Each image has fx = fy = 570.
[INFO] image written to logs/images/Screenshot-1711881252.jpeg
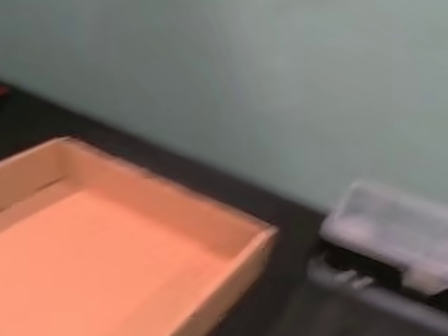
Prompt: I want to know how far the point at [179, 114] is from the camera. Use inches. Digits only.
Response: 35.2

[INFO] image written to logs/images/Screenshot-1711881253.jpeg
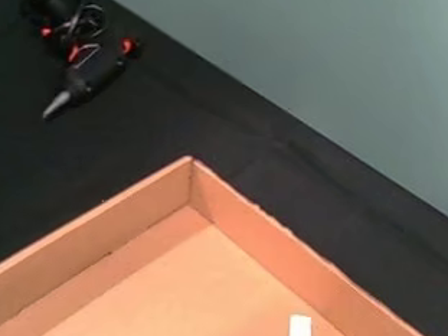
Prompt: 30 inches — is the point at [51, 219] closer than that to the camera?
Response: yes

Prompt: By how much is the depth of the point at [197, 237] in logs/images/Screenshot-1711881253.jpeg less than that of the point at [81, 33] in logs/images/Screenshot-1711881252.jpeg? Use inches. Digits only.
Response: 22.5

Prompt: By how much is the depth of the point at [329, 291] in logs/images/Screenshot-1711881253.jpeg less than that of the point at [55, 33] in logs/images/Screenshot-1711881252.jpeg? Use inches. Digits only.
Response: 25.4

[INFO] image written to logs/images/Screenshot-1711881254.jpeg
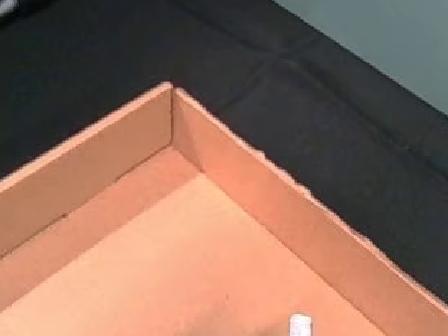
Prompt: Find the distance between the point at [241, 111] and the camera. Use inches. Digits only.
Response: 12.1

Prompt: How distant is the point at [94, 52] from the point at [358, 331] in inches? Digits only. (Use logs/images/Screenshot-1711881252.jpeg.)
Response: 27.2

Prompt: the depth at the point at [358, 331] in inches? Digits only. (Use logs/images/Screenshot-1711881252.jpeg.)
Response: 15.4

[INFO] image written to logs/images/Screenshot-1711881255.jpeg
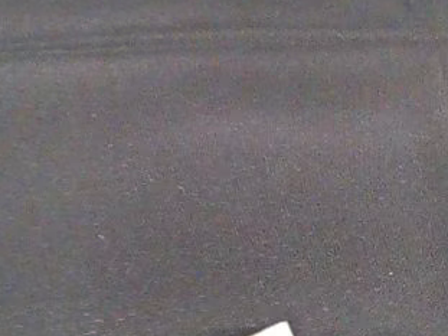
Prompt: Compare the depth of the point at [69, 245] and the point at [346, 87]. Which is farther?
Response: point at [346, 87]

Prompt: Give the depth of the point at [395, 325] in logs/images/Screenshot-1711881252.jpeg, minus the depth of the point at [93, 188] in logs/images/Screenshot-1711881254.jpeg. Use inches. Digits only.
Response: 5.7

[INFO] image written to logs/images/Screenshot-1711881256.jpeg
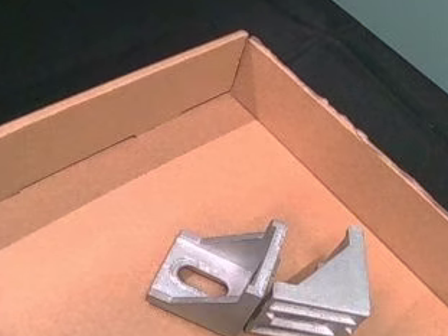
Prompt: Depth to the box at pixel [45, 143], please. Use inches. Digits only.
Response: 9.3

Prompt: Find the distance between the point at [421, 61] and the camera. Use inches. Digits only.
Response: 26.6

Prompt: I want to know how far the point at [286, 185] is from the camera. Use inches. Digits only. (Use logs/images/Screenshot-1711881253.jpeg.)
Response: 15.8

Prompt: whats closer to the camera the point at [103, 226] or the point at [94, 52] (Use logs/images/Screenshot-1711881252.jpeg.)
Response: point at [103, 226]

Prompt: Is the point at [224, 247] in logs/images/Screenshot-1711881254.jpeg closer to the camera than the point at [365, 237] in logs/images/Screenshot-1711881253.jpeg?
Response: yes

